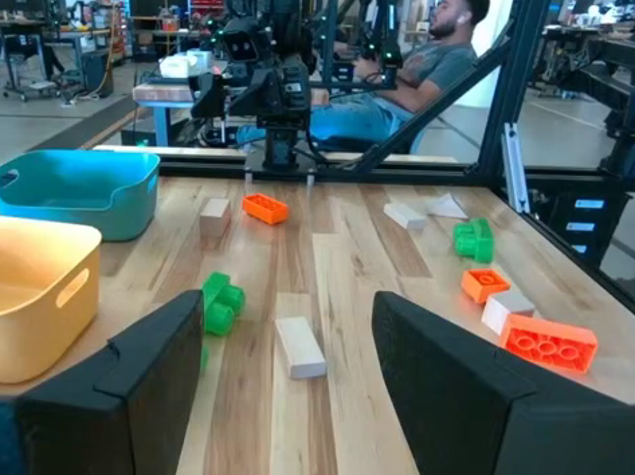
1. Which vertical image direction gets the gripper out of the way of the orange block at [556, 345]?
up
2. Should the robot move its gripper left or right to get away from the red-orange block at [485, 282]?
left
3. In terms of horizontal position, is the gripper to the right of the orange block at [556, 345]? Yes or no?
No
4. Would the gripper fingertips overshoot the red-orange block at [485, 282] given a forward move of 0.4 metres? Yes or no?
Yes
